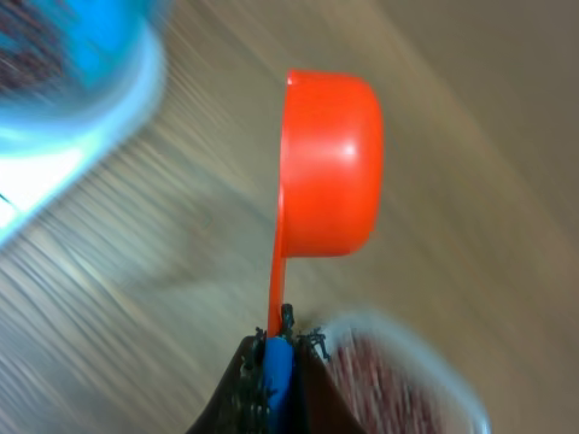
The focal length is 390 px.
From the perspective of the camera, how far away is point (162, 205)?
28.3cm

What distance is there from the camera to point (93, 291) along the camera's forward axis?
258 mm

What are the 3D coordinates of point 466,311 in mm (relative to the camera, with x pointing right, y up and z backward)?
(165, -88, -365)

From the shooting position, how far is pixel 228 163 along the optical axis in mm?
306

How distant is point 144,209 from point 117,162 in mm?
38

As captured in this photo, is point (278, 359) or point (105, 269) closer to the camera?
point (278, 359)

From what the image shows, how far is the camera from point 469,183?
39.4 centimetres

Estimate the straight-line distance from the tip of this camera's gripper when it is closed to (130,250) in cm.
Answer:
20.7

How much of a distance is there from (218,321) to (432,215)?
0.719 feet

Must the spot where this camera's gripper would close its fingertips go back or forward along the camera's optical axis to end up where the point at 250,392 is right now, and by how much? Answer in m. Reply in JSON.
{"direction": "back", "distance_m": 0.029}

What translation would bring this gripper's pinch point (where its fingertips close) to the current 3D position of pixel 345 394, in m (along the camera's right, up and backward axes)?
(0.039, -0.088, -0.174)

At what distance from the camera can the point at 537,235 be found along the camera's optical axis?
1.369 ft

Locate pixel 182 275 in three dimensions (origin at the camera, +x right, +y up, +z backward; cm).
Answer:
(-7.6, -4.2, -28.0)

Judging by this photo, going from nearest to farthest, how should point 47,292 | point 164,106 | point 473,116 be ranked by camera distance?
point 47,292 → point 164,106 → point 473,116

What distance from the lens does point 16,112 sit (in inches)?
8.70

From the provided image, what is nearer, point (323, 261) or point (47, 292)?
point (47, 292)

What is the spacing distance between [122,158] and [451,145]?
1.008 ft

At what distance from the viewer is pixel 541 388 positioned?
384mm

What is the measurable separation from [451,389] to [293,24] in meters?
0.332

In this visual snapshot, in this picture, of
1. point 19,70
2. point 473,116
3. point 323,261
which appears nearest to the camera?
point 19,70

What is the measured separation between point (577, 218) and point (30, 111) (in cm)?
53.1

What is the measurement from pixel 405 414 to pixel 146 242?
22.6 centimetres

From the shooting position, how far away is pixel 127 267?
26.8cm

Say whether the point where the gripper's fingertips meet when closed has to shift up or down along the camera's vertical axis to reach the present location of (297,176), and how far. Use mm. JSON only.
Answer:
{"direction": "up", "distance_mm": 44}

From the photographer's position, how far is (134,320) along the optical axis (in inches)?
10.40

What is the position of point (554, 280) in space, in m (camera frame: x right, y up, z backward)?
(0.282, -0.068, -0.415)
